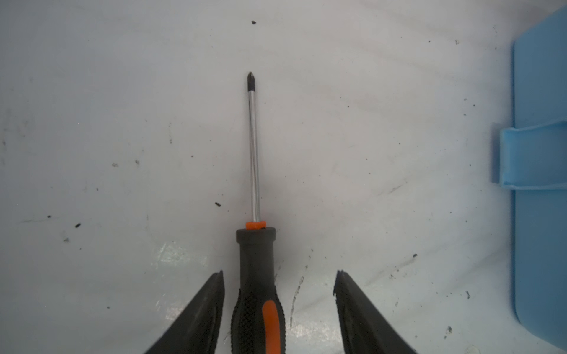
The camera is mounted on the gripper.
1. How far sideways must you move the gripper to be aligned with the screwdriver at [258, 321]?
left: 11 millimetres
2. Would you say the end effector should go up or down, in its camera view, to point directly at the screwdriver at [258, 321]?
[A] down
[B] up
[A]
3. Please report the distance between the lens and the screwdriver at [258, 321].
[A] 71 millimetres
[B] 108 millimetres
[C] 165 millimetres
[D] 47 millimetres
[B]
